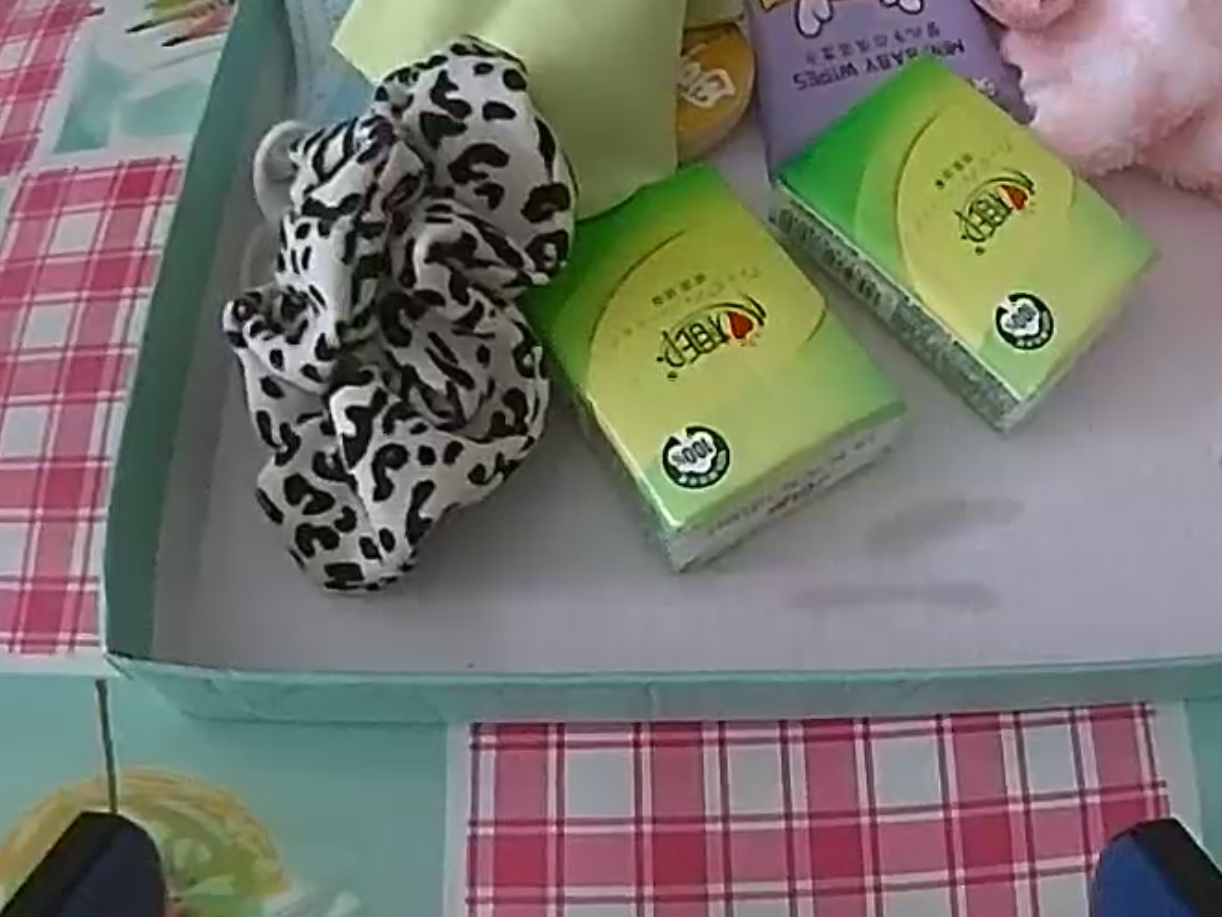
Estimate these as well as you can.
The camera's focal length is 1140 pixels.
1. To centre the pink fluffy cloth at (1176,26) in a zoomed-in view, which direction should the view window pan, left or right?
right
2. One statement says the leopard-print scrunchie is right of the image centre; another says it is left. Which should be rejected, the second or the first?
the first
